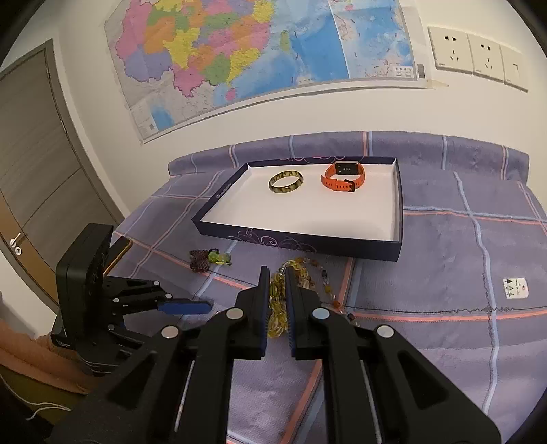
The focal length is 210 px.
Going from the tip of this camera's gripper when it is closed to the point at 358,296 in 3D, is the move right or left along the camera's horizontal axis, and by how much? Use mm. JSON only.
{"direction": "right", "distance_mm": 80}

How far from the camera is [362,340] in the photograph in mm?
67

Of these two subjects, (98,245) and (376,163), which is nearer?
(98,245)

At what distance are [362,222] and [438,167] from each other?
0.249 m

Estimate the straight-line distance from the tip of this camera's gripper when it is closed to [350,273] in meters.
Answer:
0.112

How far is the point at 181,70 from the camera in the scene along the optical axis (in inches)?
16.79

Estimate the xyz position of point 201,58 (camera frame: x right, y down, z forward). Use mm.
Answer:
(-186, -406, 386)

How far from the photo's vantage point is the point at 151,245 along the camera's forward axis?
1.174ft

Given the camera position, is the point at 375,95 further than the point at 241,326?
Yes

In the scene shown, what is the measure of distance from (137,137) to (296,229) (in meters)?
0.823

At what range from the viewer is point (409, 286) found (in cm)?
17.0

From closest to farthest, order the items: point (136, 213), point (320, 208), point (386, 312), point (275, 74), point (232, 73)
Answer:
point (386, 312) → point (320, 208) → point (275, 74) → point (232, 73) → point (136, 213)

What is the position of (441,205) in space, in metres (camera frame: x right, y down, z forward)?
(0.232, -0.020, 0.225)

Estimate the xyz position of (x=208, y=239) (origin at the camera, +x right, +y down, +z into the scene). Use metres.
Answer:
(-0.108, 0.031, 0.324)

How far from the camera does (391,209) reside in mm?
256

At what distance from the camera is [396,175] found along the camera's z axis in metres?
0.280

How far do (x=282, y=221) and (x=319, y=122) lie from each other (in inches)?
9.97

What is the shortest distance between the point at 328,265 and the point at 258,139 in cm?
39.0

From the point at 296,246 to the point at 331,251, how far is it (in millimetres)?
43

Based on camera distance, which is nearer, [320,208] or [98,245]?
[98,245]

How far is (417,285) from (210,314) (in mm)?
225

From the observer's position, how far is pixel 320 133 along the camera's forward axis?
0.422 meters

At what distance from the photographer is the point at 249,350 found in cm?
6.6

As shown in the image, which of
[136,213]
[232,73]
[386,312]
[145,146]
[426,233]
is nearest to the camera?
[386,312]

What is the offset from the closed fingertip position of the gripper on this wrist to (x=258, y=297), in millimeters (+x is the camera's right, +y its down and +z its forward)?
(-9, -1, -37)

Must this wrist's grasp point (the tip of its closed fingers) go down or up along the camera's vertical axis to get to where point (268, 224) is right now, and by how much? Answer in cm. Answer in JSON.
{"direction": "up", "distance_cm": 2.9}

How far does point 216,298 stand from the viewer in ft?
0.758
